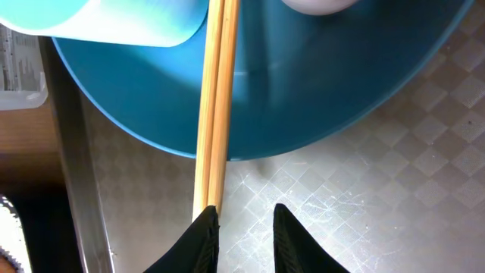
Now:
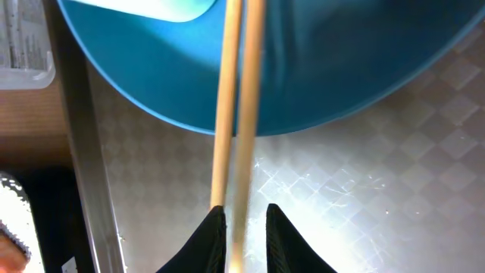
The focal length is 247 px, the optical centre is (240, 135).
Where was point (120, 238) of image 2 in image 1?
[111, 253]
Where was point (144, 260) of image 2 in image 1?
out of view
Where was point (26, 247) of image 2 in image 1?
[19, 264]
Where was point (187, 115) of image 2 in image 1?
[171, 139]
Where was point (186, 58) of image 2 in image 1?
[172, 81]
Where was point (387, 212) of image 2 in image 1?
[367, 227]
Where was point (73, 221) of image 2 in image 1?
[65, 237]
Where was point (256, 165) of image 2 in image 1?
[242, 182]
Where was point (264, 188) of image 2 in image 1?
[250, 204]
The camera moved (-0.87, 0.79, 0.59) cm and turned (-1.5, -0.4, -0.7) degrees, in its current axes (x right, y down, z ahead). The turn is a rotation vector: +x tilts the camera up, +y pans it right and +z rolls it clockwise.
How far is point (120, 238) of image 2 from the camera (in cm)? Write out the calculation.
In image 1: (111, 253)
Lens distortion: small
With the camera's turn undone = (111, 253) rotated by (1.5, 0.4, 0.7) degrees = (113, 243)
Shift in x = 113 − 120 = -7 px, too small to triangulate
Estimated depth ≈ 20.6 cm
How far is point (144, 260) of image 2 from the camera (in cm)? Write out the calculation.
In image 1: out of view, so can't triangulate
Estimated depth ≈ 20.2 cm
